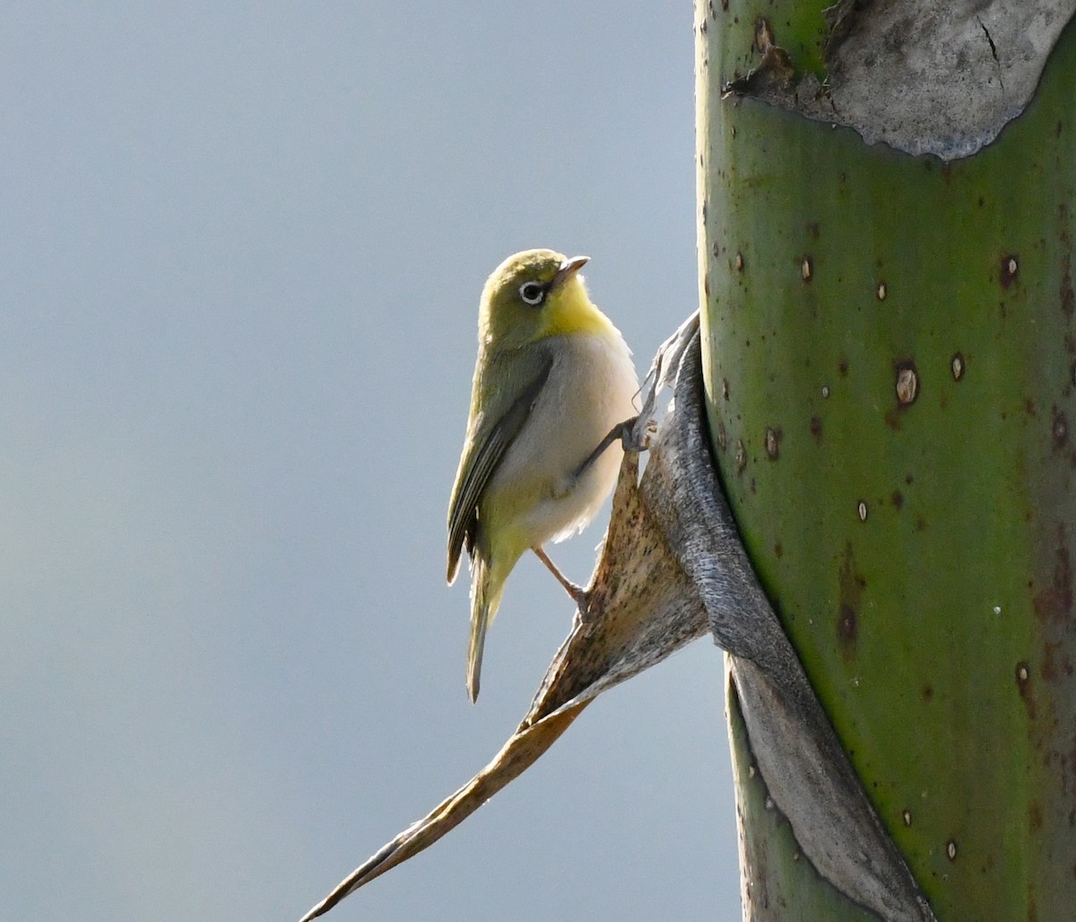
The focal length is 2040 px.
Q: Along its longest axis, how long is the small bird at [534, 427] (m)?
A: 0.108 m.
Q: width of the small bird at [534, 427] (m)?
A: 0.036 m.
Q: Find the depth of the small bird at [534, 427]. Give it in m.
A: 0.481 m.
